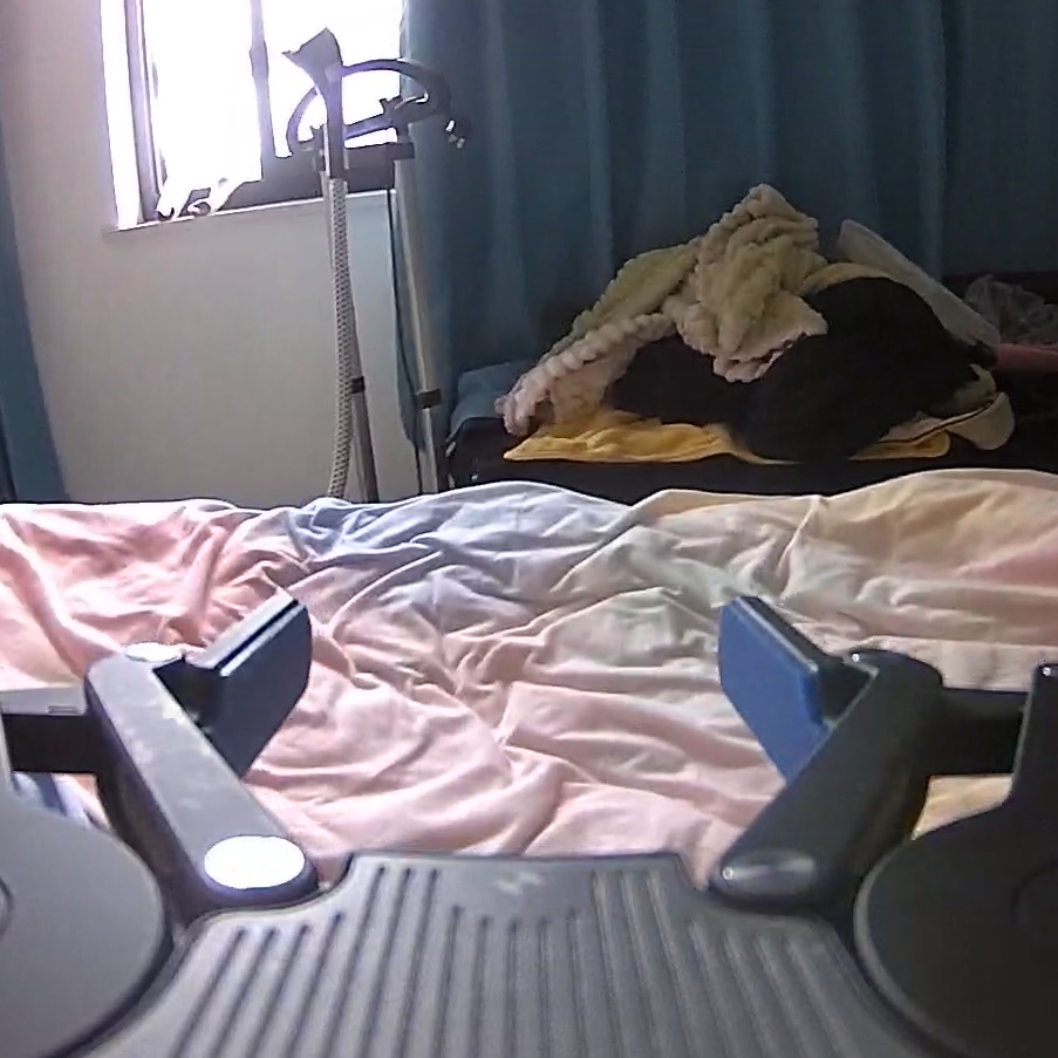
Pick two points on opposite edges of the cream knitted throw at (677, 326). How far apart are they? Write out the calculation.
True size: about 58.8 cm
Opposite edges: (506, 426), (816, 247)
Size in pixels = sqrt((816 - 506)^2 + (426 - 247)^2) = 358 px
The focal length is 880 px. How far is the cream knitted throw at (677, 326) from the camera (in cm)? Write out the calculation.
Depth = focal length * true size / size in pixels = 880 * 58.8 / 358 = 144.5 cm
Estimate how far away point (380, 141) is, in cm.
144.9
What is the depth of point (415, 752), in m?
0.420
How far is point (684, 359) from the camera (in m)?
1.352
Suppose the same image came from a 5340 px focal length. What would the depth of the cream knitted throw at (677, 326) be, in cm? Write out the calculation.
Depth = focal length * true size / size in pixels = 5340 * 58.8 / 358 = 877.1 cm
